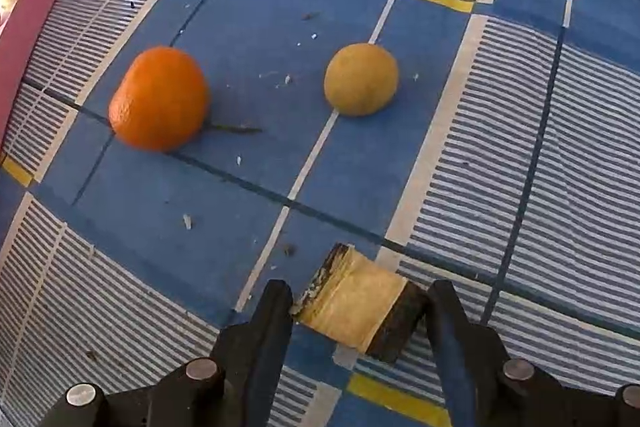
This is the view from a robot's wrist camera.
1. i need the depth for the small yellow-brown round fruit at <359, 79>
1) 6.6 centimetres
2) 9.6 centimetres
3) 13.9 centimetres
3) 13.9 centimetres
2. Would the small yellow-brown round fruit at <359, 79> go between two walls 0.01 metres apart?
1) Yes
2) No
2) No
